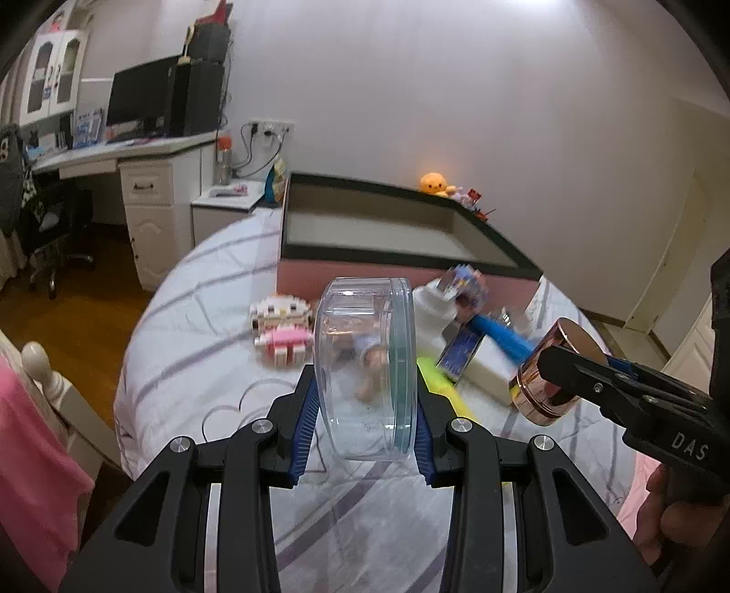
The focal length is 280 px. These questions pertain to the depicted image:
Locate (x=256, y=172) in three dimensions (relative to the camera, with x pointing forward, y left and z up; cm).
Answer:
(132.5, 54.3, 67.8)

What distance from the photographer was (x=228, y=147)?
1.145 m

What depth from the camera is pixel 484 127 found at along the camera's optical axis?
1179 mm

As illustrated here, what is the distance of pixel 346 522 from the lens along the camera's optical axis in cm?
10.4

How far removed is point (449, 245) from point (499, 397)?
0.272 metres

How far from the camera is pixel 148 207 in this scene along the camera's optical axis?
889 mm

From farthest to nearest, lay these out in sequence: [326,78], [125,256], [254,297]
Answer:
1. [125,256]
2. [326,78]
3. [254,297]

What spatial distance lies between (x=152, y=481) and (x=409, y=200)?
0.456 metres

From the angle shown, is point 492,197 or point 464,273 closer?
point 464,273

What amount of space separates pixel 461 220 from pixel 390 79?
114.2 cm

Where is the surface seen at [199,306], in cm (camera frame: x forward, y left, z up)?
(19.9, 12.6, -0.6)

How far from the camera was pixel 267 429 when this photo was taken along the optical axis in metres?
0.074

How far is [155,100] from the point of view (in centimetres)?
87.4

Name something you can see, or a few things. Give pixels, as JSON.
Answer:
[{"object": "clear round box", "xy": [367, 370]}]

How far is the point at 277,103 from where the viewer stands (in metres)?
1.123

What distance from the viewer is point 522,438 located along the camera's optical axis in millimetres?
159

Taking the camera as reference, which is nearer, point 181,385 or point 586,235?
point 181,385

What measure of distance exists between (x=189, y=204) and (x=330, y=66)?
0.939 m
